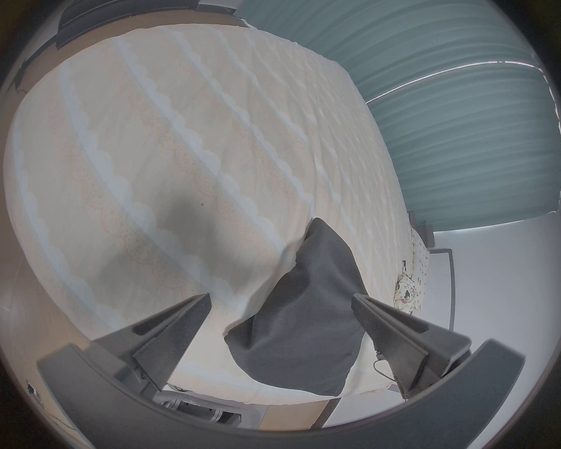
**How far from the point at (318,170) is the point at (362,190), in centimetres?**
19.3 centimetres

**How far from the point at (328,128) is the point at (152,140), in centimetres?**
32.4 centimetres

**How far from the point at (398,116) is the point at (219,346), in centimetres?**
170.8 centimetres

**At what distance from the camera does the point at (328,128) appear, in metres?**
0.292 metres

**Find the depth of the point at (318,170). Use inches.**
9.4 inches

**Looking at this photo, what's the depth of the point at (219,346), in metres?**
0.112 metres

